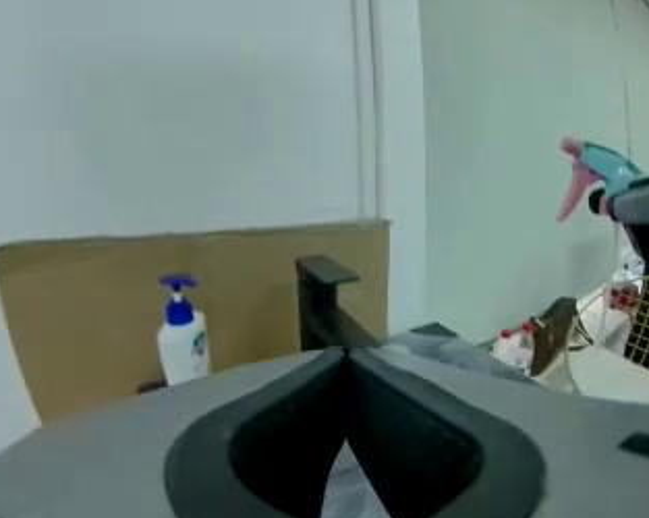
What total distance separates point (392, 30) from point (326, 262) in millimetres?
431

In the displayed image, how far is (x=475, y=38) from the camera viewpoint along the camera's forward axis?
734 mm

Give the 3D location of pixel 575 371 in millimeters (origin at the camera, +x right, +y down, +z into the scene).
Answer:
(861, 435, 915)

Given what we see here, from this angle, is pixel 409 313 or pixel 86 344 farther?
pixel 409 313

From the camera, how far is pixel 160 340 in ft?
1.174

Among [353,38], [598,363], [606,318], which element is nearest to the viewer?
[353,38]

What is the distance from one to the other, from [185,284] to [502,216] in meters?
0.939

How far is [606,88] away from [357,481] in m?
1.915

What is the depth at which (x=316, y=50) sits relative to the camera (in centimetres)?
45.0

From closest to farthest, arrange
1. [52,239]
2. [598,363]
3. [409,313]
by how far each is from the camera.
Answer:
1. [52,239]
2. [409,313]
3. [598,363]

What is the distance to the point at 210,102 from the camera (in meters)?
0.418

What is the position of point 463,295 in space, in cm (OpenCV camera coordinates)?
(42.4, 12.2, 92.4)

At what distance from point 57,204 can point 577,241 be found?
5.572ft

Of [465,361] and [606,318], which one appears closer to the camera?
[465,361]

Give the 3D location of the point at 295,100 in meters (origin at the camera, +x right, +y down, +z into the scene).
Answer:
(-0.050, -0.256, 0.463)

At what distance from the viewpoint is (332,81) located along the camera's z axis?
0.475 metres

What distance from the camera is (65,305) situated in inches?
16.00

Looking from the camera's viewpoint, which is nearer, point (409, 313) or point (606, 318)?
point (409, 313)

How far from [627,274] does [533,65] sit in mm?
1090

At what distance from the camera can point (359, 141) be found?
1.708ft

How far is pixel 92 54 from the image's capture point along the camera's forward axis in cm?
33.4

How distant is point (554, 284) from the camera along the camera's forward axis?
3.727 ft

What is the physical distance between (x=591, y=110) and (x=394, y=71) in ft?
4.187
